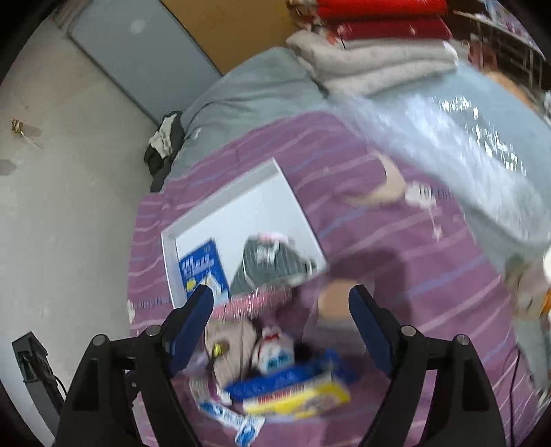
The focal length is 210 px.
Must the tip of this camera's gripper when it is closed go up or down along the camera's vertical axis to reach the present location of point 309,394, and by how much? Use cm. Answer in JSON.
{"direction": "down", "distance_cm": 11.2}

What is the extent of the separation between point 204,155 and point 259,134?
0.668ft

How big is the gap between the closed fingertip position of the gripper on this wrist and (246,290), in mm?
157

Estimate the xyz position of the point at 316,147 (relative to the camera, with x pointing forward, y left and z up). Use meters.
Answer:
(0.339, -0.062, 0.143)

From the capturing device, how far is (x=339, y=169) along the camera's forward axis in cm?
29.7

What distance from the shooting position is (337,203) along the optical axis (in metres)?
0.28

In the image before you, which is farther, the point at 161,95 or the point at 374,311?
the point at 161,95

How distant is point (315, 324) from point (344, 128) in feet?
1.11

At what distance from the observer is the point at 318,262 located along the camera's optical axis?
0.28 m

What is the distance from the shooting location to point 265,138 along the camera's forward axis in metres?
0.43

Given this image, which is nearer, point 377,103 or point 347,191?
point 347,191

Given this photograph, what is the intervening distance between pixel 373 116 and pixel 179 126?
0.78 meters

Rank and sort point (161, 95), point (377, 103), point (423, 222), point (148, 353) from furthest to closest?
point (161, 95) → point (377, 103) → point (423, 222) → point (148, 353)

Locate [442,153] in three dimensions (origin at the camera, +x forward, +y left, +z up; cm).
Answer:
(27.0, -28.2, 13.6)

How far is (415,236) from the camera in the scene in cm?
22.2

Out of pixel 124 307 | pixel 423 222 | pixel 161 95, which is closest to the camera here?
pixel 423 222

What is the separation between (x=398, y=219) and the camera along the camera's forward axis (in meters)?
0.24

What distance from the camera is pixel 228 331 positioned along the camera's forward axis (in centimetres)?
23.1

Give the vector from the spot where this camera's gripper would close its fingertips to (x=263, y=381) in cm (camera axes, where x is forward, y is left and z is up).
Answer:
(3.1, 1.7, -10.4)

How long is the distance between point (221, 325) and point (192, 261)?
161mm

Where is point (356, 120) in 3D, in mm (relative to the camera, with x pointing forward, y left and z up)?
(352, -147, 214)

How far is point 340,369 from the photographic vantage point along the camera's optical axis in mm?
160

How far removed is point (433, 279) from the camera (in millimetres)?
191

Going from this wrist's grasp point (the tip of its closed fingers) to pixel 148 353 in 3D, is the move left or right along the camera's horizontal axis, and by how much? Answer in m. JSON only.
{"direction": "left", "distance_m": 0.049}

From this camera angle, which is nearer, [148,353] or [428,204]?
[148,353]

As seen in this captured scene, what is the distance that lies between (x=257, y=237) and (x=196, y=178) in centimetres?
27.8

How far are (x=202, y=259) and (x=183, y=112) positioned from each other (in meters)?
0.83
